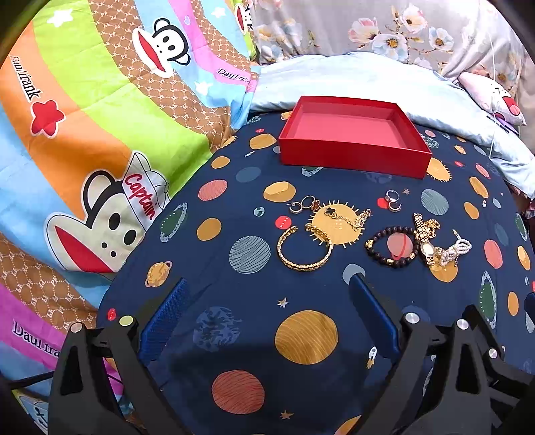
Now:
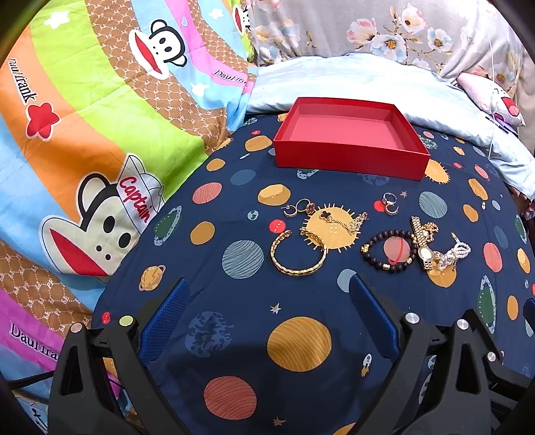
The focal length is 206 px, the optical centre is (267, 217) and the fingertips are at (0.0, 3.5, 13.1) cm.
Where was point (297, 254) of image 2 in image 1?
[303, 249]
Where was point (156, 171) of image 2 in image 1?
[162, 169]
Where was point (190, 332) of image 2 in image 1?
[198, 327]
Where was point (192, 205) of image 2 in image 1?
[198, 202]
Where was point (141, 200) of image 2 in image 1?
[147, 197]
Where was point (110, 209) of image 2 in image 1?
[116, 206]
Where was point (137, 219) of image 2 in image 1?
[143, 216]
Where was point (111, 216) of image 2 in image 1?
[116, 214]
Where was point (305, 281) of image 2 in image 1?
[311, 275]
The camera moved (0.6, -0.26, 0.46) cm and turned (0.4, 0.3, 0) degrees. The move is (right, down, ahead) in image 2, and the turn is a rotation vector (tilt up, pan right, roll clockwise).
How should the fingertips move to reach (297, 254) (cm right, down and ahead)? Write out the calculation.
Match in image 1: (303, 249)
Lens distortion: small
Without the rotation = (303, 249) rotated by (-0.4, -0.3, 0) degrees = (302, 250)
Shift in x = 302 - 297 = 5 px, too small to triangulate
Estimated depth ~ 21.8 cm
Right of the camera = (x - centre x) * depth / focal length = (297 - 267) * 21.8 / 206 = 3.2 cm
Down from the camera = (y - centre y) * depth / focal length = (254 - 217) * 21.8 / 206 = 3.9 cm
From the fingertips = (right, down, depth) - fingertips = (3.2, 3.9, 21.8) - (0.0, 3.5, 13.1) = (3.2, 0.4, 8.7) cm
Between the fingers? no
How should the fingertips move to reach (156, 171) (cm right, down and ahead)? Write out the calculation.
Match in image 1: (162, 169)
Lens distortion: too large to triangulate
Estimated depth ~ 29.6 cm
Right of the camera ~ -18.1 cm
Down from the camera ~ -7.5 cm
From the fingertips = (right, down, depth) - fingertips = (-18.1, -7.5, 29.6) - (0.0, 3.5, 13.1) = (-18.1, -11.0, 16.5) cm
Between the fingers? no
